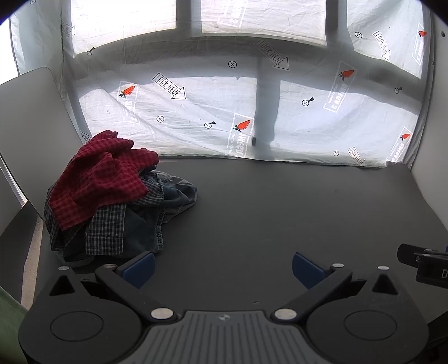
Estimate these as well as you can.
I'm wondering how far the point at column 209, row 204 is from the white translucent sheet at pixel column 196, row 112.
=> Close to 371 millimeters.
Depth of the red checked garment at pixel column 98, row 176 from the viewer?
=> I'd say 418 millimeters.
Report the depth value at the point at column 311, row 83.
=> Around 639 millimeters.
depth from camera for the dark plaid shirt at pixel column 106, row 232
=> The dark plaid shirt at pixel column 106, row 232 sits about 418 millimeters away.
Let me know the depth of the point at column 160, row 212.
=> Roughly 592 millimeters.
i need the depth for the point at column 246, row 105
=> Depth: 731 millimeters.
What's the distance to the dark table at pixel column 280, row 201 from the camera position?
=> The camera is 696 millimeters from the dark table at pixel column 280, row 201.
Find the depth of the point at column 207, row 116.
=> Looks like 771 millimeters.
